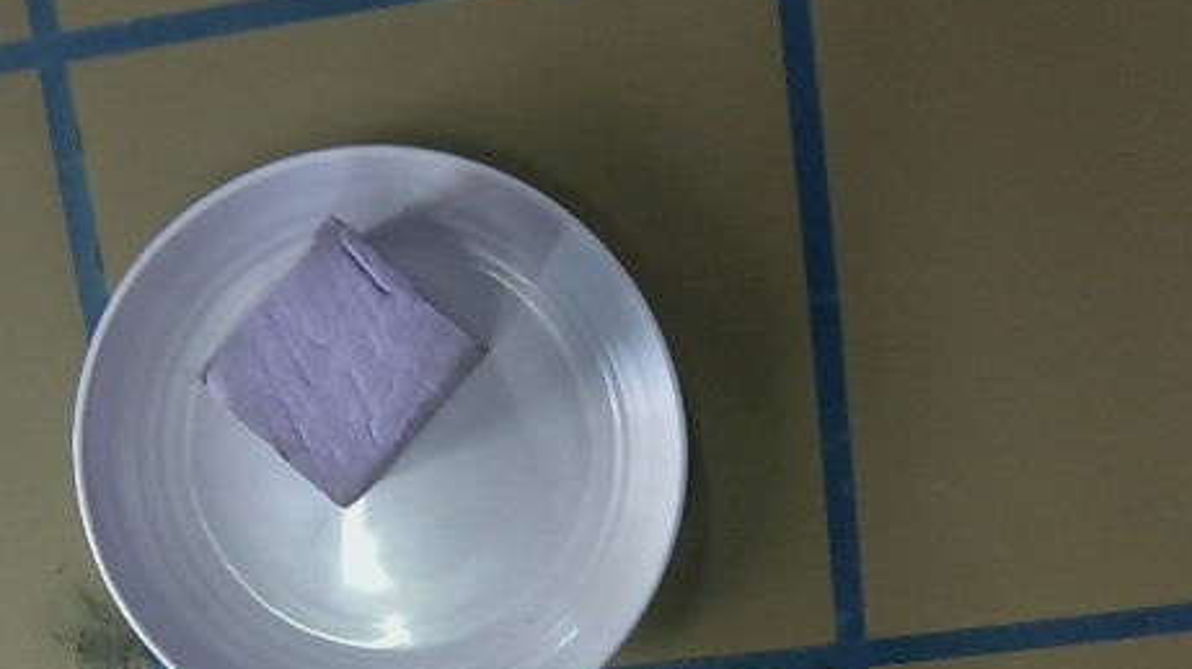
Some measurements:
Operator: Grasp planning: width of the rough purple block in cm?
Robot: ~5.9cm.
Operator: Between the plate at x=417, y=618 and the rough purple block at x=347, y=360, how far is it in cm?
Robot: ~10.7cm.
